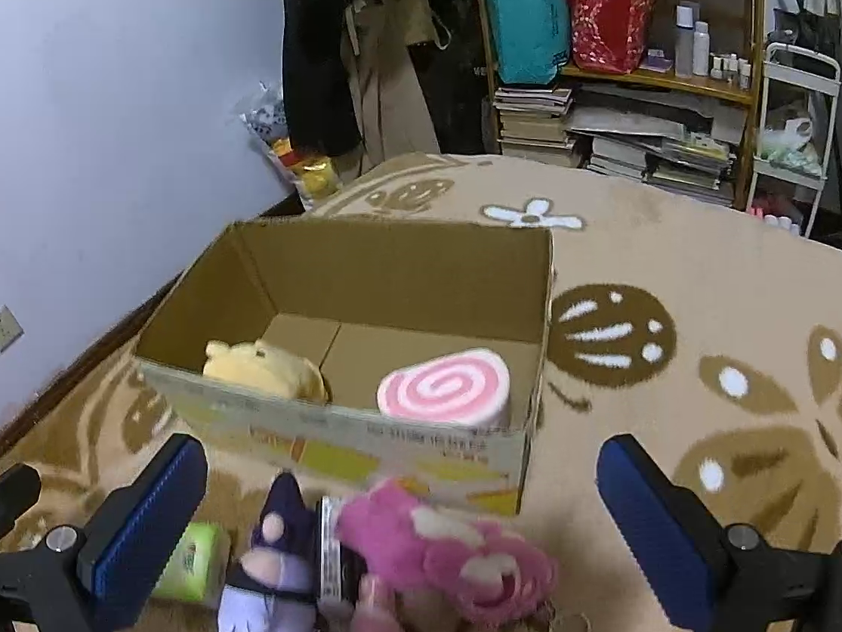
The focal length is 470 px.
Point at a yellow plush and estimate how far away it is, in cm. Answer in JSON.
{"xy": [265, 370], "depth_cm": 27.3}
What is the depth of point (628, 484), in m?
0.08
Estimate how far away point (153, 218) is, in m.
1.11
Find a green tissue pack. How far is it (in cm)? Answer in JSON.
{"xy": [189, 562], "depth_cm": 22.9}
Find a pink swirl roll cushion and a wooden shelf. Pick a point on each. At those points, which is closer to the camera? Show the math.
Pink swirl roll cushion: pixel (446, 392), depth ≈ 25.5 cm
Wooden shelf: pixel (658, 81), depth ≈ 89.4 cm
Comparison: 25.5 < 89.4
Answer: pink swirl roll cushion
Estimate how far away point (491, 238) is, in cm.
29.4
